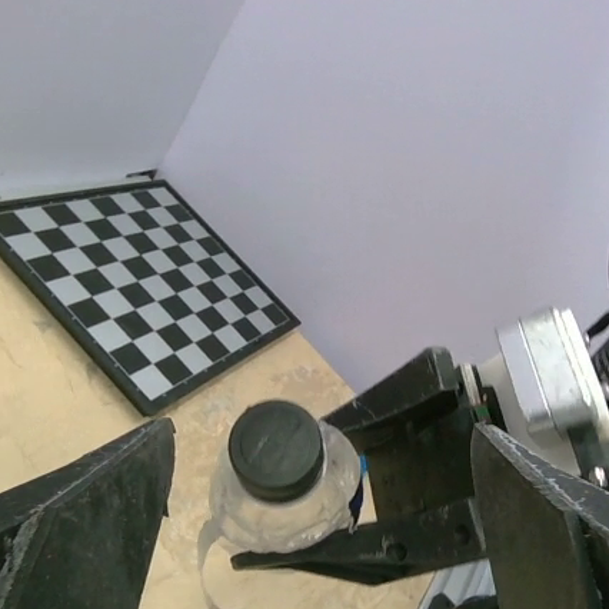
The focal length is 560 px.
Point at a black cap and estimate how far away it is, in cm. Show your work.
Location: (275, 449)
Edge pixels: (268, 400), (283, 502)
Size in the image = √((283 − 268)² + (502 − 400)²) = 103 px
Real size ≈ 3.3 cm
Distance = focal length × real size / size in the image = 560 × 3.3 / 103 = 17.9 cm
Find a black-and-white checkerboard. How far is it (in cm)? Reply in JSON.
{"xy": [130, 286], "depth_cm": 68.6}
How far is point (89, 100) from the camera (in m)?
0.703
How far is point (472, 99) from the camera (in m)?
0.681
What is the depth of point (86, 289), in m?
0.641
